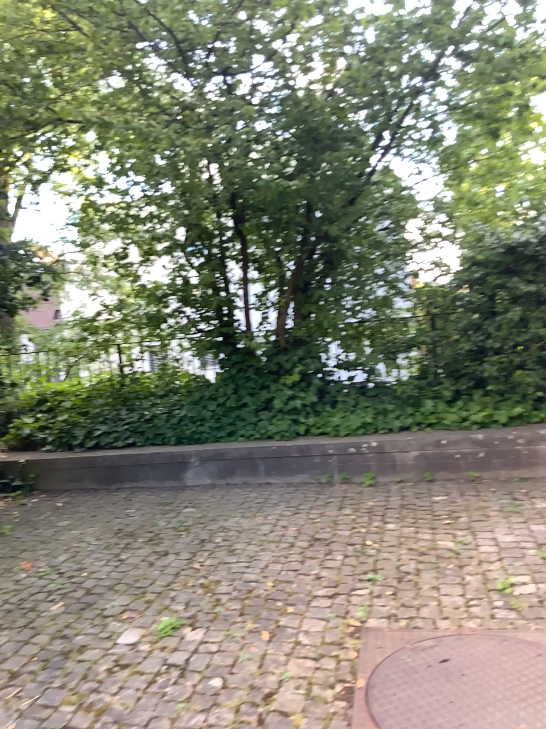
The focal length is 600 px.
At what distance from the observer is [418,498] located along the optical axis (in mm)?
4246

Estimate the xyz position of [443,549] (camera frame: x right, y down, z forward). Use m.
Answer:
(0.96, 1.07, 3.34)

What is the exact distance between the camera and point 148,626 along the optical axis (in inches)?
107

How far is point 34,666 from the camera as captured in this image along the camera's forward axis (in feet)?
7.95

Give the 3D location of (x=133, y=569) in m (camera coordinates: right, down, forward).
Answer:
(-0.78, 1.20, 3.38)

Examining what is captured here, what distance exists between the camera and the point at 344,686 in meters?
2.18

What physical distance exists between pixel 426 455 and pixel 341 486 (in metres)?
0.72

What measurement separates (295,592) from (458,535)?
1113mm

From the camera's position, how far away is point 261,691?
2184 mm

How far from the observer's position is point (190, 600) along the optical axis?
9.68 ft

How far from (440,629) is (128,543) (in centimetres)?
205

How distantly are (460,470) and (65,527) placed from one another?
2915 millimetres

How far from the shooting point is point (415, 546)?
342 cm

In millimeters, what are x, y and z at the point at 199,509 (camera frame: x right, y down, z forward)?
(-528, 1112, 4363)

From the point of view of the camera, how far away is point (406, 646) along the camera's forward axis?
242cm

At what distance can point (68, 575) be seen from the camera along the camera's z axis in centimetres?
334
